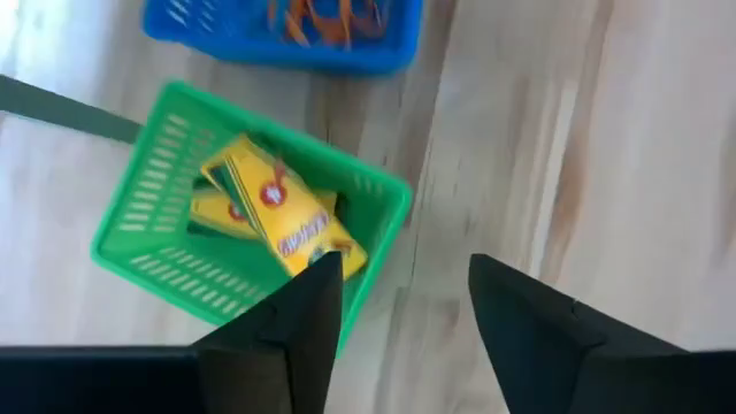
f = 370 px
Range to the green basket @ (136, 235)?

0.229 meters

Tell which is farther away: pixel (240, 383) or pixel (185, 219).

pixel (185, 219)

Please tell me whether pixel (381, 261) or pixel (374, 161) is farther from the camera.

pixel (374, 161)

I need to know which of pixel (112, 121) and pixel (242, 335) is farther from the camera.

pixel (112, 121)

